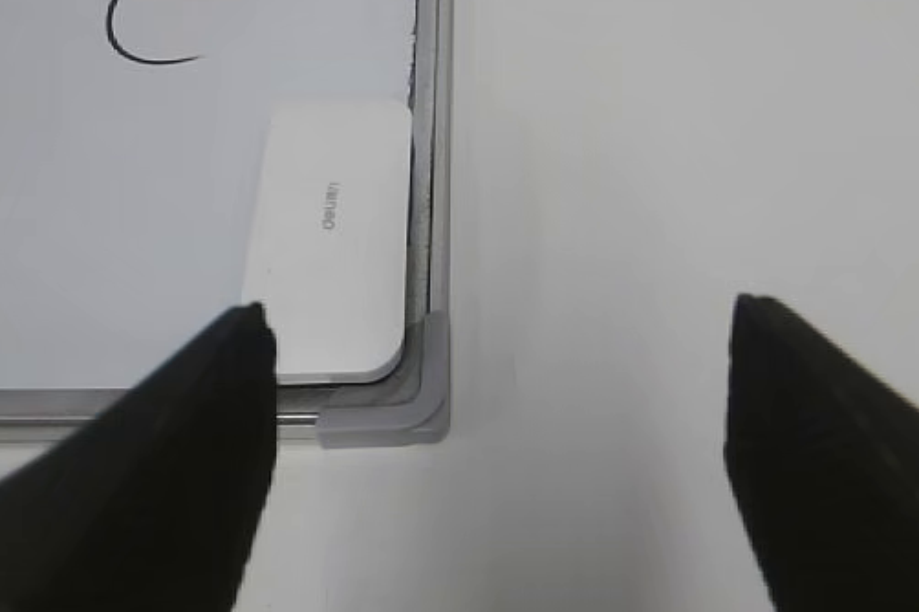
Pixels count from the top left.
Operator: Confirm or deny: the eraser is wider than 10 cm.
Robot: No.
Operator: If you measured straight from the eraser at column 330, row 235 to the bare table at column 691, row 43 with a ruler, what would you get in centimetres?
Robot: 22.0 cm.
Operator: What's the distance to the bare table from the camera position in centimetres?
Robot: 47.0 cm.
